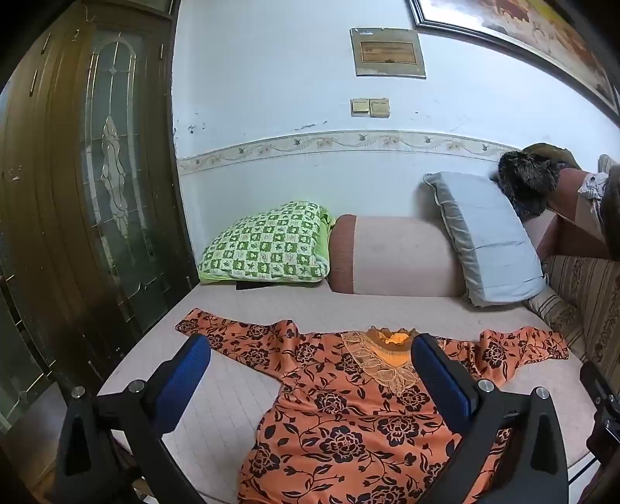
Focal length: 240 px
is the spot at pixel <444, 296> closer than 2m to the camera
yes
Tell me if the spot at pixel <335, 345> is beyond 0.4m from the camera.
yes
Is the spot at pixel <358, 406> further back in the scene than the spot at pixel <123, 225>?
no
